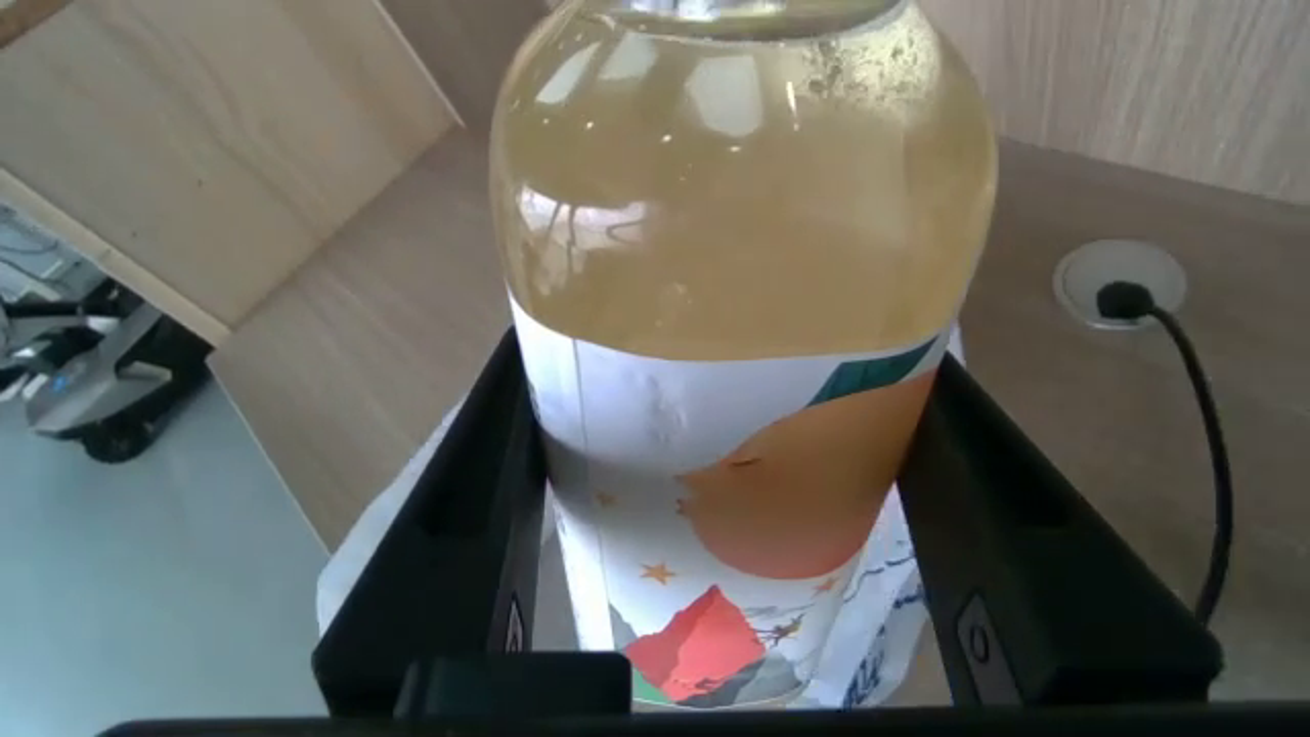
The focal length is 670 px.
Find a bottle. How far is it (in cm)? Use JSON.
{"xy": [744, 142], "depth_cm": 7.2}
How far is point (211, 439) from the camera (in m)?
1.737
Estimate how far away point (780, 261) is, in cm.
7.3
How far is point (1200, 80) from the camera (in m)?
0.311
